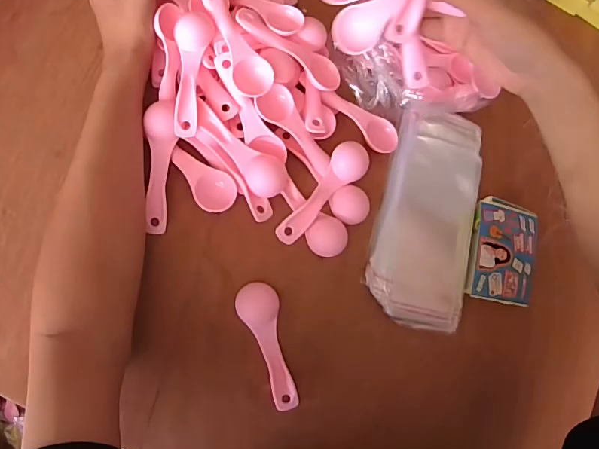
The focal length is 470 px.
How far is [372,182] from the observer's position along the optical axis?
0.441 m

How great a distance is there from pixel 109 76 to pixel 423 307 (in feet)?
1.094

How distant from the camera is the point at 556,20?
56.7cm

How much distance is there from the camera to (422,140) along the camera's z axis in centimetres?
44.0

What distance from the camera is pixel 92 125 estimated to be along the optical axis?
0.336 meters

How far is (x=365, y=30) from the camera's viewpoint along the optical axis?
1.018 ft

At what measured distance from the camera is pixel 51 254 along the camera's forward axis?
306 millimetres

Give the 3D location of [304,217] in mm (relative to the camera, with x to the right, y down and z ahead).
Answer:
(4, -6, 410)

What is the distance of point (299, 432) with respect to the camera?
1.264 ft

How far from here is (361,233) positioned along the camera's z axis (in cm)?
42.5

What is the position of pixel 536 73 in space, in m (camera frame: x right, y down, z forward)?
(0.158, -0.096, 0.270)

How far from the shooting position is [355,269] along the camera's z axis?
1.377ft

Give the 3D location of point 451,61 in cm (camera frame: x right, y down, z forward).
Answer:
(16.4, -17.1, 46.0)
